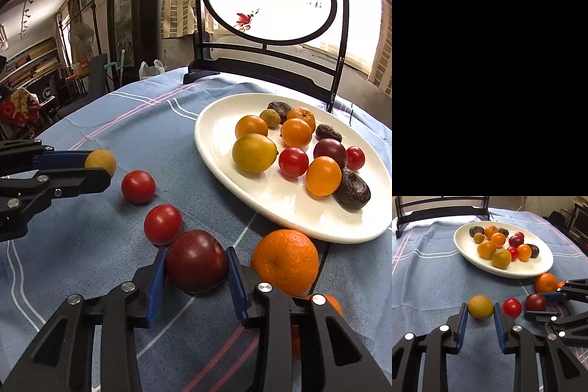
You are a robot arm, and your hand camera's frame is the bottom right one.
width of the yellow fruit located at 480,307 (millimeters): 27
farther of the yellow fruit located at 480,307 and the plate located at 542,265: plate
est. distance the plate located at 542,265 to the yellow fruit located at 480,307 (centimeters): 20.7
